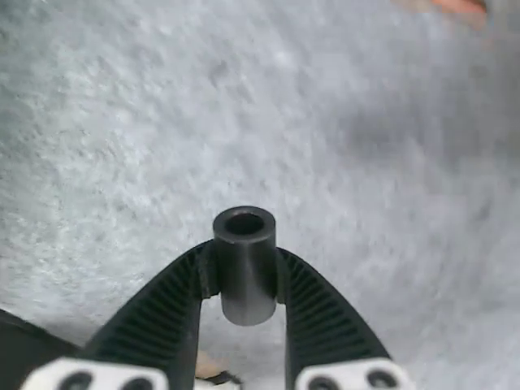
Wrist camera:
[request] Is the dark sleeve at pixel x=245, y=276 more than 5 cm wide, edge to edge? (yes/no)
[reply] no
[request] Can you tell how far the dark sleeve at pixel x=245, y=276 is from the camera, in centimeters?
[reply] Looks like 11.8 cm.
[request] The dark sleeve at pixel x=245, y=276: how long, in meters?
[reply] 0.042 m end to end.
